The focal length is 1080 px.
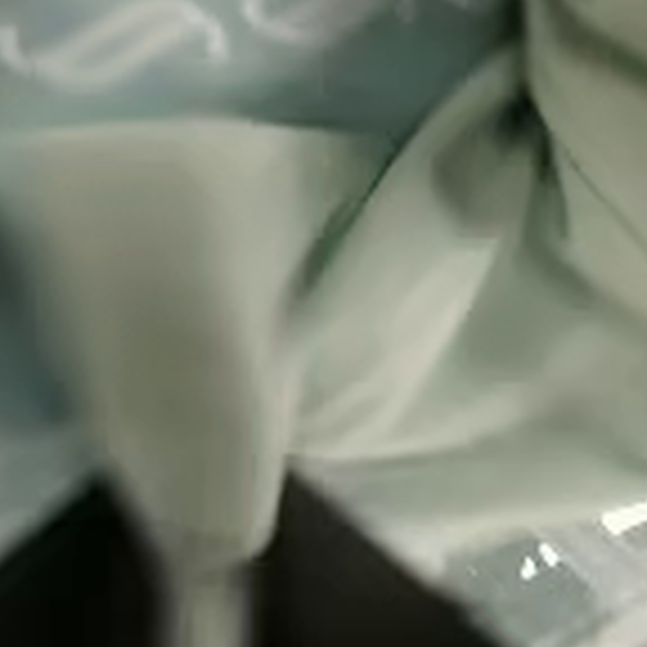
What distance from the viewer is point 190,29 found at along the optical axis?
153 mm

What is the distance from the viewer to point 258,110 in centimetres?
16.8

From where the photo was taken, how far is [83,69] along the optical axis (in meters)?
0.145

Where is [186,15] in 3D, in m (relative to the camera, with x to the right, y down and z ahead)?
(-0.019, -0.043, 0.151)

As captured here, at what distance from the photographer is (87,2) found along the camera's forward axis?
140 mm

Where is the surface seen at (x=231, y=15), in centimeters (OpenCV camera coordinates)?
(-1.3, -4.5, 15.6)

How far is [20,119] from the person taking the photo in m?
0.142

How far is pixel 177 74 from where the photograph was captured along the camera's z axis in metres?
0.155

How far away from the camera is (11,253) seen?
153 millimetres

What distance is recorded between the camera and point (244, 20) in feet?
0.518

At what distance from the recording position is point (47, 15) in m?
0.137

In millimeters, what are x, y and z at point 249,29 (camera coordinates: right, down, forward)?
(-11, -44, 159)
